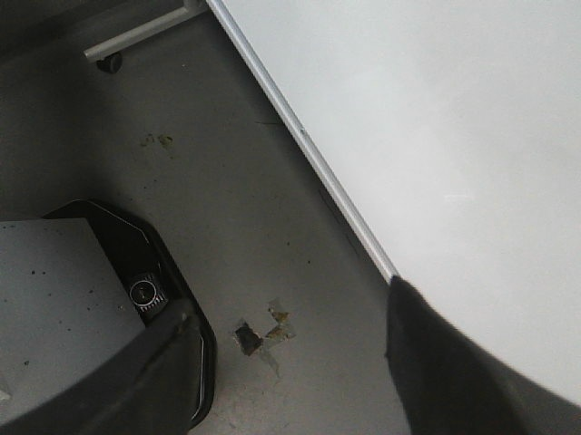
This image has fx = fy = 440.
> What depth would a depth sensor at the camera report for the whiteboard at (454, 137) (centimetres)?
33.0
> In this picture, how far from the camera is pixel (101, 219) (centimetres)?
84.5
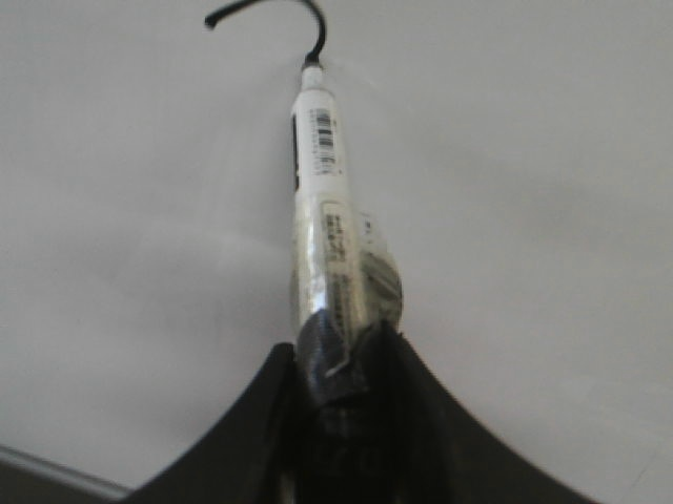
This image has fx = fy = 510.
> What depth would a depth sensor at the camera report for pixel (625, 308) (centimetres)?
19.7
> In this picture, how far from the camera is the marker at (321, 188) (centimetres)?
13.2
